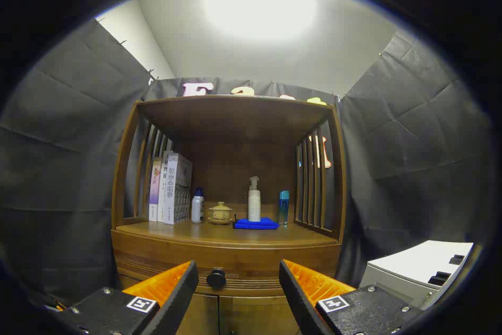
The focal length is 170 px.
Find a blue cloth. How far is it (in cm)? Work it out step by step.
Position in the image: (265, 223)
Edge pixels: (234, 223), (277, 223)
Span in the image = 277 - 234 = 43 px
Actual span ≈ 13.3 cm
Depth = focal length * actual span / span in the image = 170 * 13.3 / 43 = 52.6 cm
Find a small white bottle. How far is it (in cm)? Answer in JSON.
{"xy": [253, 194], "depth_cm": 61.2}
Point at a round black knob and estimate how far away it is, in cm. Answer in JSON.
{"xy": [215, 278], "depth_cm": 28.8}
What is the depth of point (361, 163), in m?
1.026
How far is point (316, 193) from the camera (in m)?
0.495
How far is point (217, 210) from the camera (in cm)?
56.4
